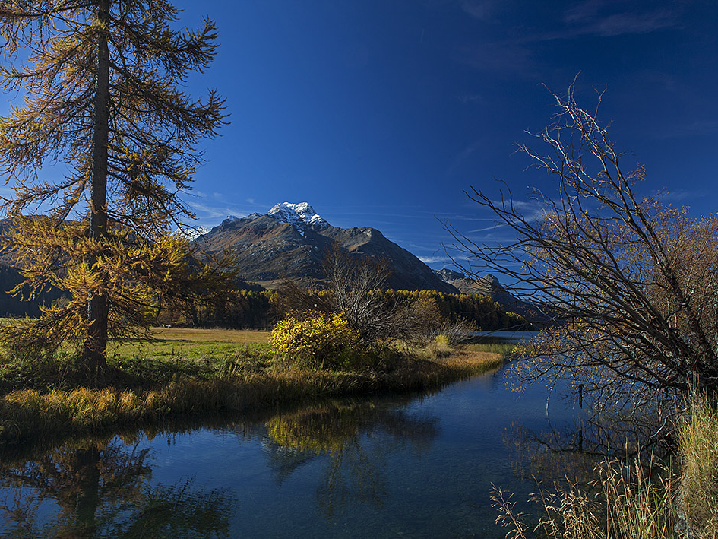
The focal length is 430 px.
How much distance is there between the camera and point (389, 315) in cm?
2028

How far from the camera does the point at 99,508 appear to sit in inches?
252

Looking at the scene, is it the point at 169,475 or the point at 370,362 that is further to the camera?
the point at 370,362

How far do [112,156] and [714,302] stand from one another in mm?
15558

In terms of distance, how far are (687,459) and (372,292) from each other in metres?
15.9

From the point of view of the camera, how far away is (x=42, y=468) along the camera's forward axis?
7.83 metres

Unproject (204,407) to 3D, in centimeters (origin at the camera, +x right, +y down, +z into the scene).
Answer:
(-445, 401, 1254)

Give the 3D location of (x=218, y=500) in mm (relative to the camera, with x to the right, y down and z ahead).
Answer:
(-2242, 3704, 6923)

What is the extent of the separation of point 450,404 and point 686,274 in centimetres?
992

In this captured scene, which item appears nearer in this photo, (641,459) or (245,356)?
(641,459)

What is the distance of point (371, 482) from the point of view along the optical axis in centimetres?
787

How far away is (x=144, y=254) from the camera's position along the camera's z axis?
11711 millimetres

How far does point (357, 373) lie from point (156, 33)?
45.5 feet

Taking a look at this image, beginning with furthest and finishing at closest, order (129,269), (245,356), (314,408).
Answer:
(245,356) > (314,408) > (129,269)

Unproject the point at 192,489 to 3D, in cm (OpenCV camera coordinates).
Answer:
(-280, 372, 733)

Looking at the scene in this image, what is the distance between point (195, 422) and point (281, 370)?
4800mm

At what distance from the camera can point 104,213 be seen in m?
12.8

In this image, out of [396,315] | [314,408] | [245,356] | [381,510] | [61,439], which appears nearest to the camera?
[381,510]

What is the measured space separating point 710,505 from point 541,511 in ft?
9.11

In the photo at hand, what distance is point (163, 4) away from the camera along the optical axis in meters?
13.9

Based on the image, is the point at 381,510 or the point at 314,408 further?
the point at 314,408

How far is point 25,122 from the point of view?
41.3 ft

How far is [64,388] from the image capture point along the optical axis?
444 inches
